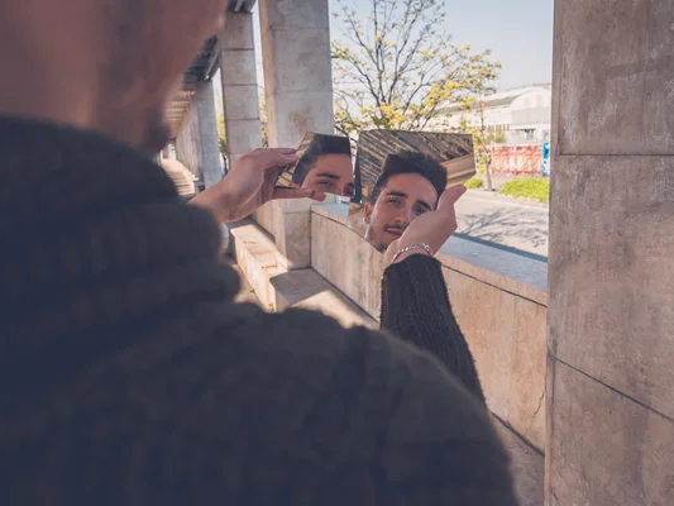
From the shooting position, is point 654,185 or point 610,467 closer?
point 654,185

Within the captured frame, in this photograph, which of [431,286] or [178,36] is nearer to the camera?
[178,36]

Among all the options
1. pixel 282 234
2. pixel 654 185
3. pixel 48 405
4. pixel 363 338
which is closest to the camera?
pixel 48 405

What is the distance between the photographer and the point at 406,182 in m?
2.38

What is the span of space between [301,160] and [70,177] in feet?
7.50

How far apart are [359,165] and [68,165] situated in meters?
2.09

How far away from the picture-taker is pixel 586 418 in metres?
2.25

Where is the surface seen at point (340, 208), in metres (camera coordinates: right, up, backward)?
(0.05, 0.60, -7.75)

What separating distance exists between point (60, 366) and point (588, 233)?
6.49 feet

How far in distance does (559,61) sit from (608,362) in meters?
1.10

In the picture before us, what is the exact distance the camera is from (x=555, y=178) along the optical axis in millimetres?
2257

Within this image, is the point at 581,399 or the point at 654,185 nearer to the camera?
the point at 654,185

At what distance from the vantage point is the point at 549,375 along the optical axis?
2.45m

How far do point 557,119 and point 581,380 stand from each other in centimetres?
100

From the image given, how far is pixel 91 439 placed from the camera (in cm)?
48

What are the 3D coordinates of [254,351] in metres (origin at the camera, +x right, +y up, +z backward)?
(-0.08, -0.09, -0.56)

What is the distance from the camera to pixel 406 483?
53cm

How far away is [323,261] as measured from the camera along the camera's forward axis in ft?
25.9

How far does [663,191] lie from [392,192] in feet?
3.19

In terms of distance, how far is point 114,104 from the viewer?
665 mm

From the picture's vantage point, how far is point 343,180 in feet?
9.60

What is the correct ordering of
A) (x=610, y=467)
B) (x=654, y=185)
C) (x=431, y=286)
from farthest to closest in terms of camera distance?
(x=610, y=467), (x=654, y=185), (x=431, y=286)

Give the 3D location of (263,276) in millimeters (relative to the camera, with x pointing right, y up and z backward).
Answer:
(-1097, -349, -8736)
